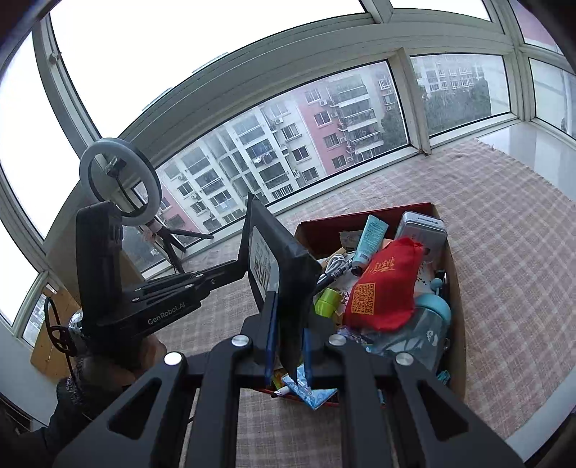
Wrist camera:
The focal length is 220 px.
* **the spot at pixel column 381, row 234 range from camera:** 0.325 metres.
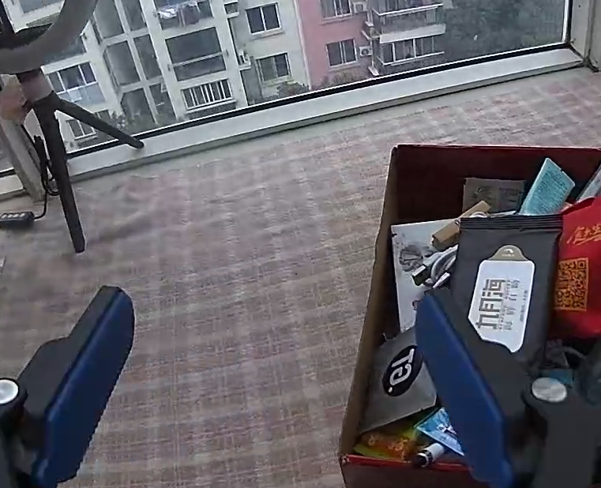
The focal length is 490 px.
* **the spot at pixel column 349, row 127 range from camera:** 0.643 metres.
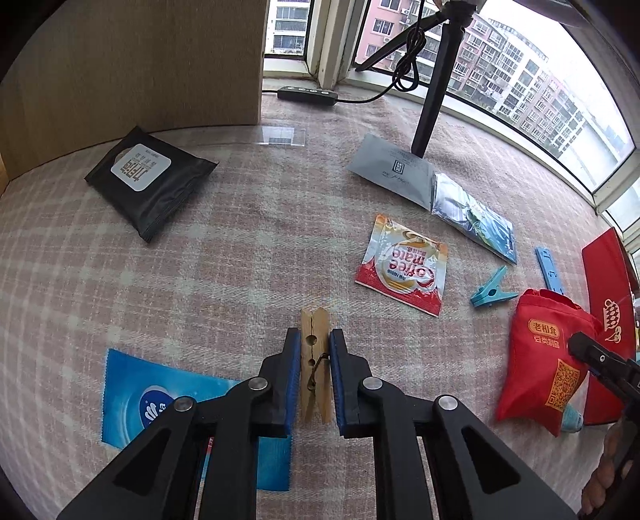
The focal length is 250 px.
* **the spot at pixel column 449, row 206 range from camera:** 0.185 metres.
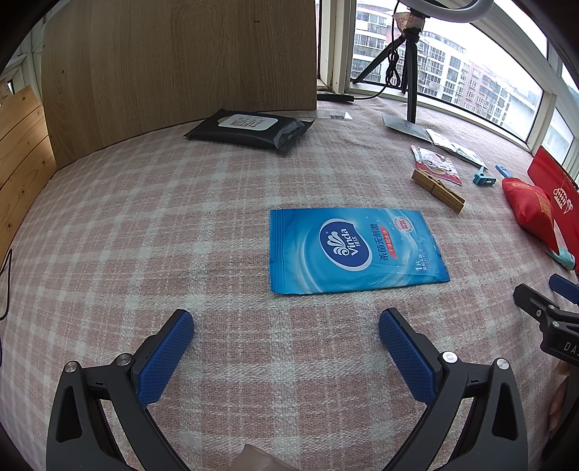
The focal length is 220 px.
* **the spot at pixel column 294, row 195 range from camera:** 0.170 metres.
